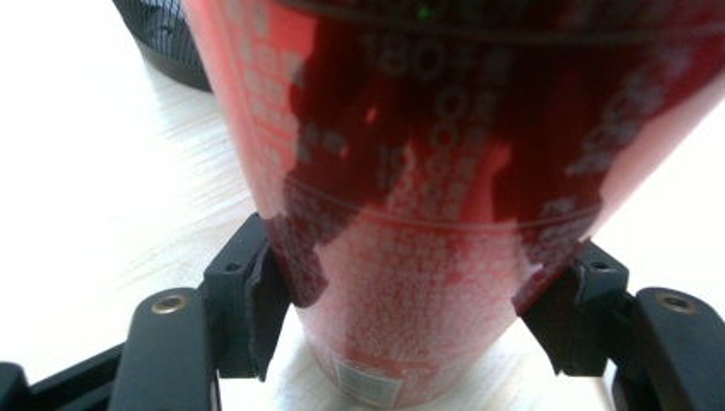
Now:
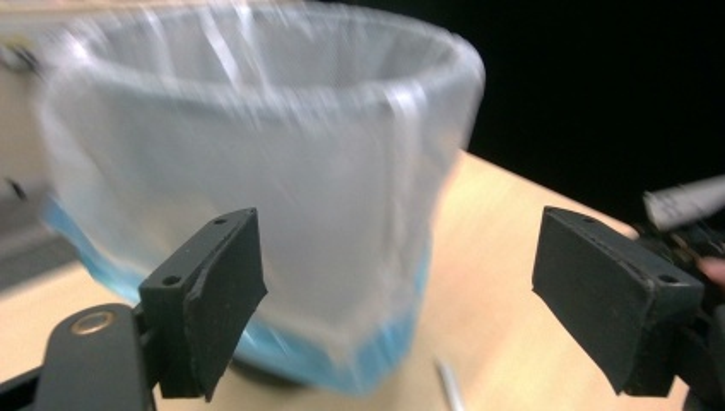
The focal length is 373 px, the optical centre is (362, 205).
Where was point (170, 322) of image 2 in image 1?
on the gripper
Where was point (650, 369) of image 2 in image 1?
on the gripper
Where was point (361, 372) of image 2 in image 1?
out of view
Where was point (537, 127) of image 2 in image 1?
out of view
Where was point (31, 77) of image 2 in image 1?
out of view
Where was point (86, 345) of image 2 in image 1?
on the gripper
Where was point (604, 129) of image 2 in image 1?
out of view
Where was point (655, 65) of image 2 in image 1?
out of view
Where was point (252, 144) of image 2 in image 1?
out of view
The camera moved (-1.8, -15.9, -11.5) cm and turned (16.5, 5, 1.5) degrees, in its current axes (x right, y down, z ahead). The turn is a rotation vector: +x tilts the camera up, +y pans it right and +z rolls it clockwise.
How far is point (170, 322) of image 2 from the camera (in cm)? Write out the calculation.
Match in image 1: it moves with the camera, so can't triangulate
Estimated depth ≈ 6.4 cm
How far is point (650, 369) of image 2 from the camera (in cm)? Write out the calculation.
Match in image 1: it moves with the camera, so can't triangulate
Estimated depth ≈ 6.8 cm
